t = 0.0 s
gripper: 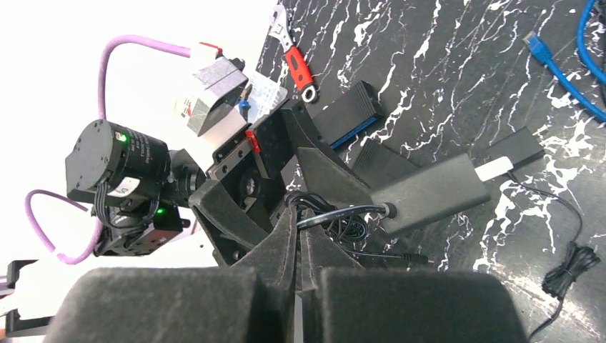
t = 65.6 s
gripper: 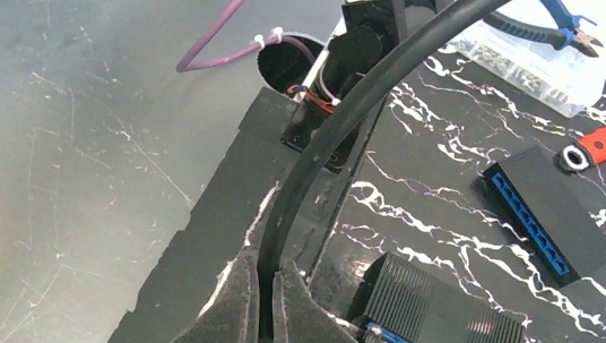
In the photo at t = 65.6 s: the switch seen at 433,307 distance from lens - 42.0 cm.
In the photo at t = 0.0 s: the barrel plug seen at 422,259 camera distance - 43.6 cm.
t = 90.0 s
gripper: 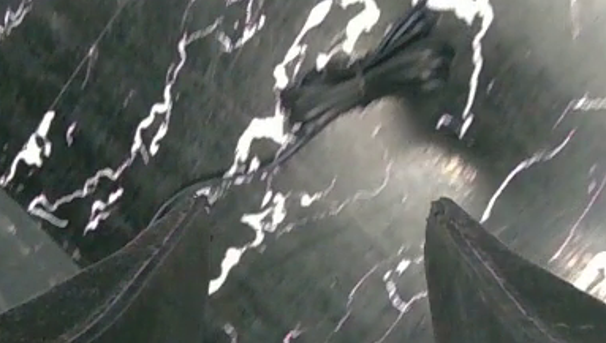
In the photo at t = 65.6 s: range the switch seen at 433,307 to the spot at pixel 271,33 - 34.5 cm.
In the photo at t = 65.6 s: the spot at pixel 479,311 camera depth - 42.9 cm.
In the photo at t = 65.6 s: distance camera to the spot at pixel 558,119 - 62.6 cm.
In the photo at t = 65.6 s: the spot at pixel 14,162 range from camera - 41.0 cm.
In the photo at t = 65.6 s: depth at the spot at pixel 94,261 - 38.6 cm.
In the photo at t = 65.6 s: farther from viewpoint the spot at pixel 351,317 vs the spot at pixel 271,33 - The spot at pixel 271,33.
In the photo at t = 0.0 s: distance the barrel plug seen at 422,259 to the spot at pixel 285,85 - 42.9 cm.
